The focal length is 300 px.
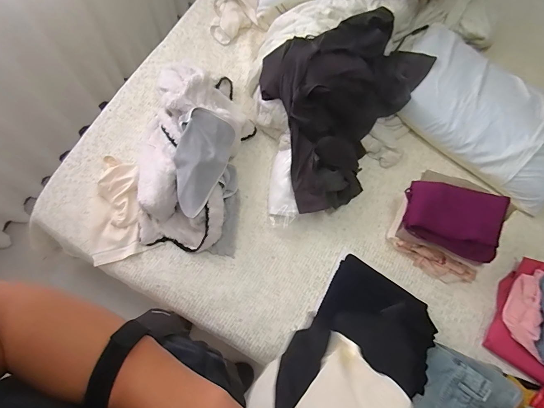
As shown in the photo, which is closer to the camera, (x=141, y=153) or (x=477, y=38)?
(x=141, y=153)

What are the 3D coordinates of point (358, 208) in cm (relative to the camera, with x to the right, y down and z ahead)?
(28.1, 1.8, 103.1)

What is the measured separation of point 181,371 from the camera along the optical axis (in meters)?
0.267

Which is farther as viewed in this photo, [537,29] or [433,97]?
[537,29]

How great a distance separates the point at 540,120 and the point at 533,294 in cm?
55.1

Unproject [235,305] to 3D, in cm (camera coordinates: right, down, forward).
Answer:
(-11.2, 29.9, 87.8)

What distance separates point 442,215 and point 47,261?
4.374ft

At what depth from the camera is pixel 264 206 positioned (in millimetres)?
998

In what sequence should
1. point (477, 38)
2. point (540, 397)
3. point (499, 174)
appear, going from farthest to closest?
point (477, 38), point (499, 174), point (540, 397)

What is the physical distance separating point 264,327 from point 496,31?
59.05 inches

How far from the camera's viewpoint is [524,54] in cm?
132.9

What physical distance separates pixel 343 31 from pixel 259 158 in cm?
47.1

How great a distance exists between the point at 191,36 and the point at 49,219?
33.40 inches

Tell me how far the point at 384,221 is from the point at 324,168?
0.914 ft

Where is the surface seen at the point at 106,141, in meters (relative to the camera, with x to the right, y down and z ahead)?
(-0.576, -0.213, 1.018)

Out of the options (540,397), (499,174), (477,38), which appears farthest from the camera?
(477,38)

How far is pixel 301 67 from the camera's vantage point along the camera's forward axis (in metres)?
0.875

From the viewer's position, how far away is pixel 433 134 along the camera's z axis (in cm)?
107.4

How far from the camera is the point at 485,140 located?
3.417 feet

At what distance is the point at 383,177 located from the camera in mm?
1081

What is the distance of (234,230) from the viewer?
3.154ft

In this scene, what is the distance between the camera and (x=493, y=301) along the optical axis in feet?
3.142

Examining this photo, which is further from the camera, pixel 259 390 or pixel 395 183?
pixel 395 183
